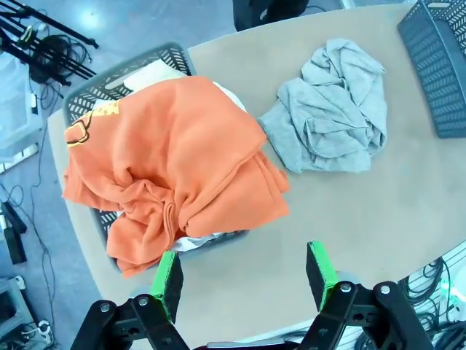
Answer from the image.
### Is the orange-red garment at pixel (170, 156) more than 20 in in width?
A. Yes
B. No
B. No

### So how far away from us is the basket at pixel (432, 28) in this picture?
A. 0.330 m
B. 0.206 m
A. 0.330 m

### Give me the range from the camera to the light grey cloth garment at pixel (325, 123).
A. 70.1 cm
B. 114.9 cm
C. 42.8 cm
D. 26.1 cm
C. 42.8 cm

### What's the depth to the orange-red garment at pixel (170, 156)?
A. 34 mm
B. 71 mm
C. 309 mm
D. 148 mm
C. 309 mm

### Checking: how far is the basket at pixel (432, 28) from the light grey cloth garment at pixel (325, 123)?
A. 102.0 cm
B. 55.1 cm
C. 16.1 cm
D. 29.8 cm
D. 29.8 cm

